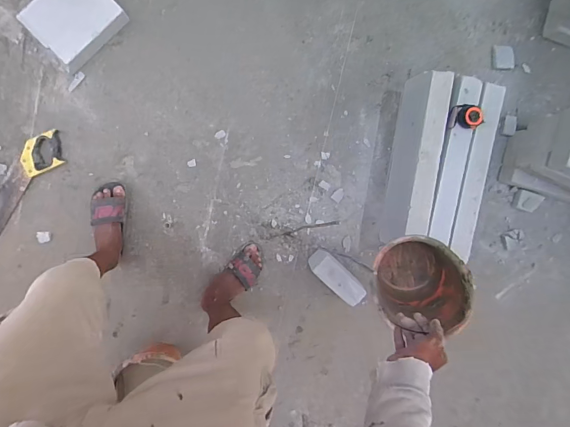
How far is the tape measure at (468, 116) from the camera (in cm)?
113.2
